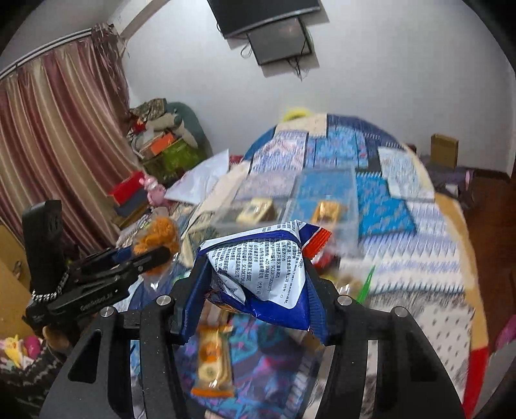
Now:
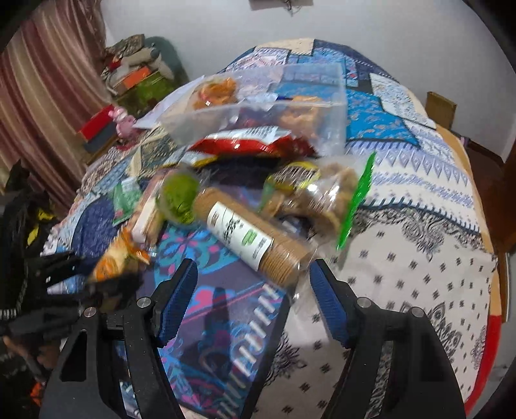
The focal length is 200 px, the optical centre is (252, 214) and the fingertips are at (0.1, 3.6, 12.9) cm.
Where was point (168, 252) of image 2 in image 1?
[237, 332]
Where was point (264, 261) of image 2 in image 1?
[305, 338]
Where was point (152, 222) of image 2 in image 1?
[222, 312]
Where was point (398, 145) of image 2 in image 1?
[398, 235]
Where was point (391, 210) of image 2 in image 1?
[387, 294]
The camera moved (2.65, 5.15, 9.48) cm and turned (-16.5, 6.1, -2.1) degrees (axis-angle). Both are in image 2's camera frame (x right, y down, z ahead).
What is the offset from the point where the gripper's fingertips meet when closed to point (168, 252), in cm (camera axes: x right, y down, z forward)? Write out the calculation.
Match in image 1: (237, 332)
Lens distortion: too large to triangulate
Estimated depth ≈ 17.9 cm
Right of the camera ≈ -8.1 cm
Down from the camera ≈ 3.7 cm
From the fingertips = (right, down, depth) - fingertips = (-8.1, 3.7, 17.9) - (0.1, 3.6, 12.9) = (-8.2, 0.1, 5.0) cm
Is that point where the fingertips would close? no
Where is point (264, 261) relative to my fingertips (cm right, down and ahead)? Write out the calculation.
Match in image 1: (305, 338)
Lens distortion: too large to triangulate
Estimated depth ≈ 12.7 cm
Right of the camera = (x - centre x) × depth / focal length = (264 - 252) × 12.7 / 200 = 0.8 cm
Down from the camera = (y - centre y) × depth / focal length = (261 - 214) × 12.7 / 200 = 3.0 cm
From the fingertips = (right, down, depth) - fingertips = (0.8, 3.0, 12.7) - (0.1, 3.6, 12.9) = (0.7, -0.6, -0.2) cm
Is that point where the fingertips would close? yes
